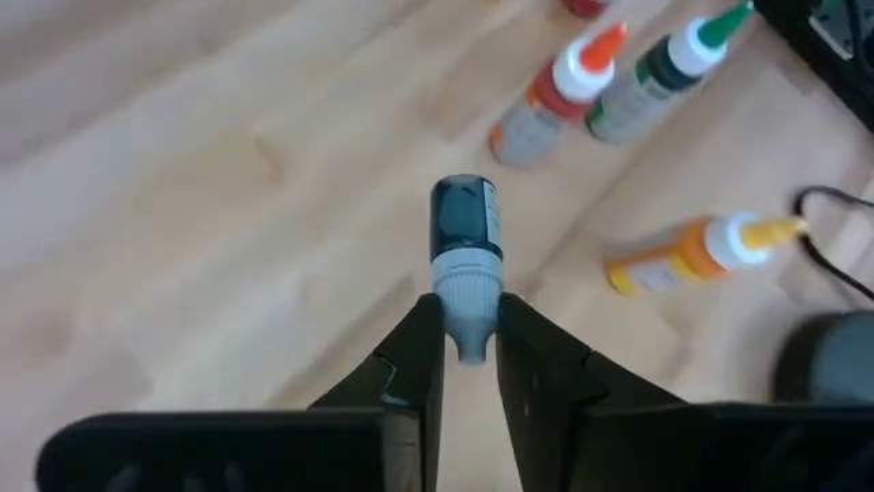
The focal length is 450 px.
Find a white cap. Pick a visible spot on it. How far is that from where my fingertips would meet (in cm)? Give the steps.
Where the fingertips would meet: at (477, 318), depth ~ 10.9 cm
White cap: at (697, 59), depth ~ 24.3 cm
Ahead = object depth - fingertip depth = 24.3 - 10.9 = 13.4 cm
Right of the fingertips ~ 13.5 cm
Down from the fingertips ~ -12.0 cm
Straight-line distance = sqrt(ahead**2 + right**2 + down**2) = sqrt(13.4**2 + 13.5**2 + (-12.0)**2) = 22.5 cm
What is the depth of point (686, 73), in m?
0.25
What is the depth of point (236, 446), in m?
0.04
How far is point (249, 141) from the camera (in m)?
0.26
